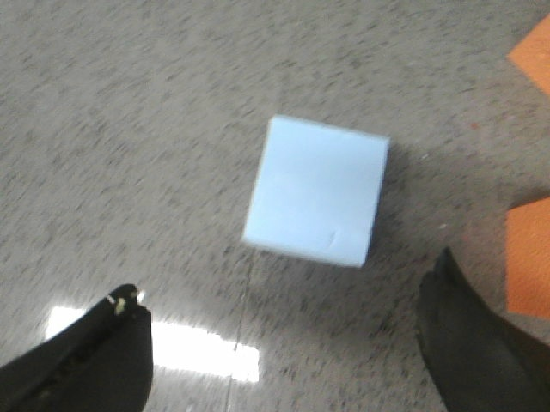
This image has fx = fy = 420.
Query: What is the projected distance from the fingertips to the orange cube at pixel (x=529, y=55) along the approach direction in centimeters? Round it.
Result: about 18 cm
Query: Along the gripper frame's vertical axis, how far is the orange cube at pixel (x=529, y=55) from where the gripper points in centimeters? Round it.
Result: 6 cm up
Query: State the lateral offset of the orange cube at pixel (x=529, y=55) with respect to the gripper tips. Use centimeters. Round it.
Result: 15 cm right
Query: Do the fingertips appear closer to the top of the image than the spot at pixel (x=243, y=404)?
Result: yes
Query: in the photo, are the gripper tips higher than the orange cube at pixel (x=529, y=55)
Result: no
